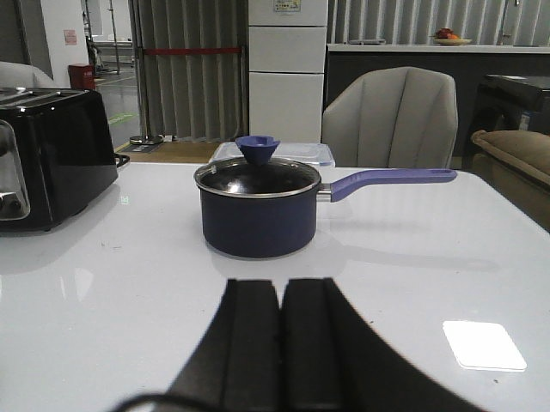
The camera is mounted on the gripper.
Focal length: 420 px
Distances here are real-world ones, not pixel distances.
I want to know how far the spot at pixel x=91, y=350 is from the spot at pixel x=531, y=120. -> 71 inches.
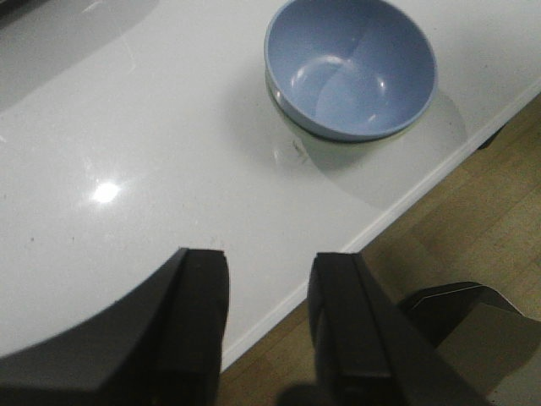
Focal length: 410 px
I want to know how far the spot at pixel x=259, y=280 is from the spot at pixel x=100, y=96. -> 9 inches.
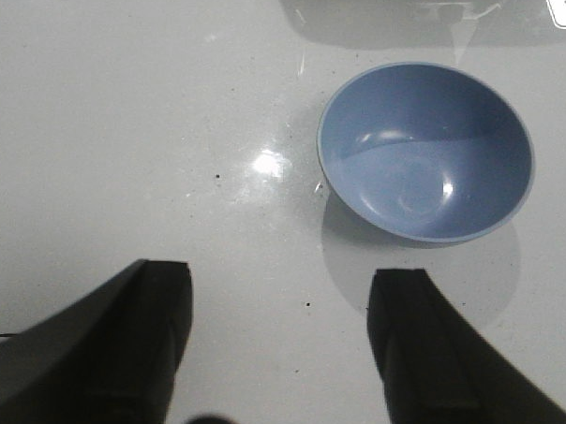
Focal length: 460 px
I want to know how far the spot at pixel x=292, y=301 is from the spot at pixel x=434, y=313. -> 8 inches.
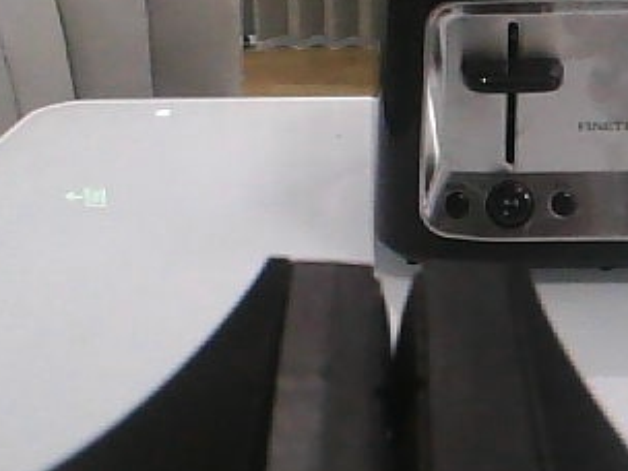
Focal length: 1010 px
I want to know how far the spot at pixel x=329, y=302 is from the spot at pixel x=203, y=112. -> 32 inches.
